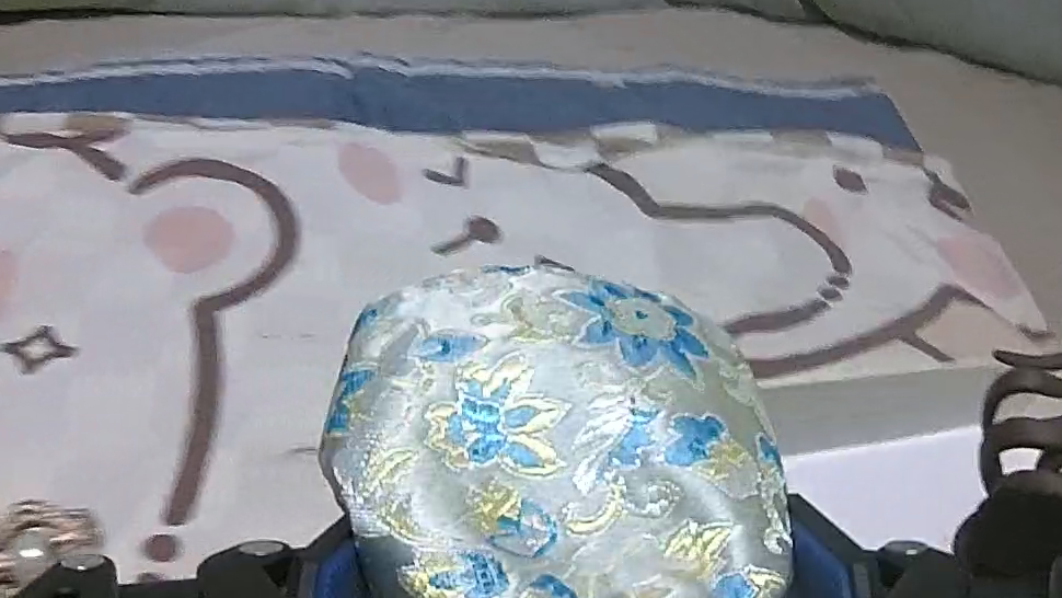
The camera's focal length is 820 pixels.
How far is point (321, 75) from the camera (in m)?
0.476
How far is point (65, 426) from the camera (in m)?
0.272
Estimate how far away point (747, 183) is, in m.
0.489
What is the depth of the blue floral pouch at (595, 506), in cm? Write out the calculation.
True span ~ 7.5 cm
Edge pixels: (324, 434), (790, 558)
Span in pixels = sqrt((790 - 324)**2 + (558 - 434)**2) = 482 px
Depth = focal length * true span / span in pixels = 820 * 7.5 / 482 = 12.8 cm
